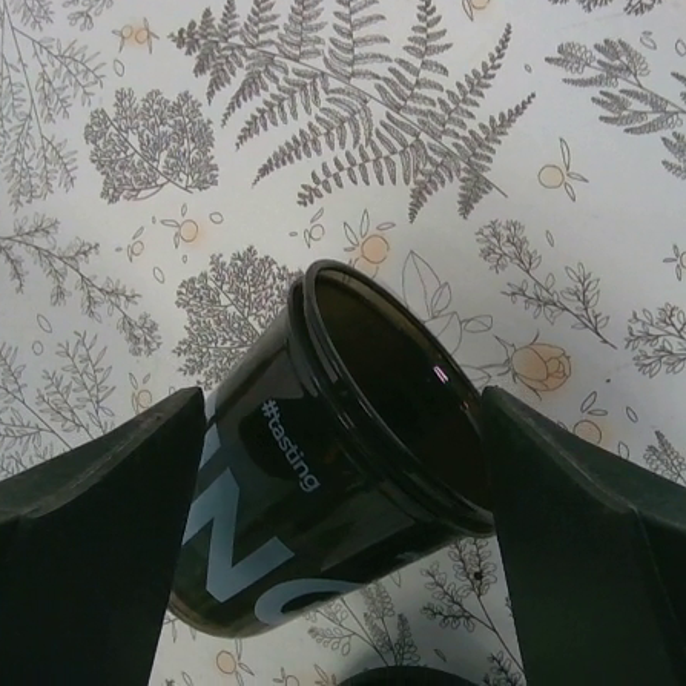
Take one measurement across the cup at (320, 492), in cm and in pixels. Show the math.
True size ≈ 7.0 cm
Opposite edges: (256, 341), (360, 586)
Size in the image = √((360 − 256)² + (586 − 341)²) = 266 px
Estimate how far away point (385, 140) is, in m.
0.23
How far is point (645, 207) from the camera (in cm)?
19.7
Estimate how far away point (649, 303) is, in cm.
19.4
